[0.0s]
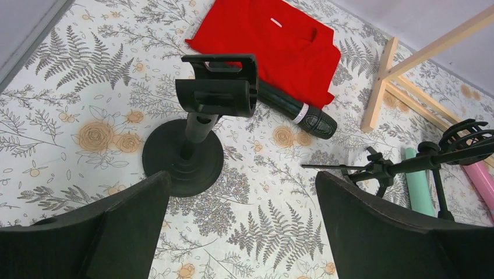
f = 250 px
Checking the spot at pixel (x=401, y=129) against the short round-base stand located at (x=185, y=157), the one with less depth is the short round-base stand located at (x=185, y=157).
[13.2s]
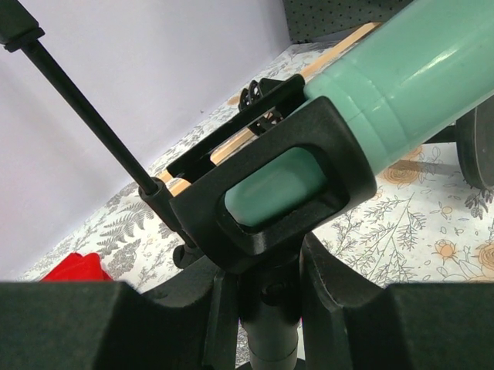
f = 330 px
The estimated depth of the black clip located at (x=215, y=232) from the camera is 8 centimeters.
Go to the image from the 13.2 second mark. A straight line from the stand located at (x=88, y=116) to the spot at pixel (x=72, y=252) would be 38 centimeters long.
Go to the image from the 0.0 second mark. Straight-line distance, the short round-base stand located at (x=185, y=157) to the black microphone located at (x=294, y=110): 19 centimeters.
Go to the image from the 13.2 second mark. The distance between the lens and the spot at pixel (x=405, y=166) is 38 centimeters.
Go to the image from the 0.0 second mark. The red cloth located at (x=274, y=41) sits 45 centimeters from the camera.
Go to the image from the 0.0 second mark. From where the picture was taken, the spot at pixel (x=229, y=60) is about 15 centimeters away.
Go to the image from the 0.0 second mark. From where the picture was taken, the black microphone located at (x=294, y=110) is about 41 centimeters away.
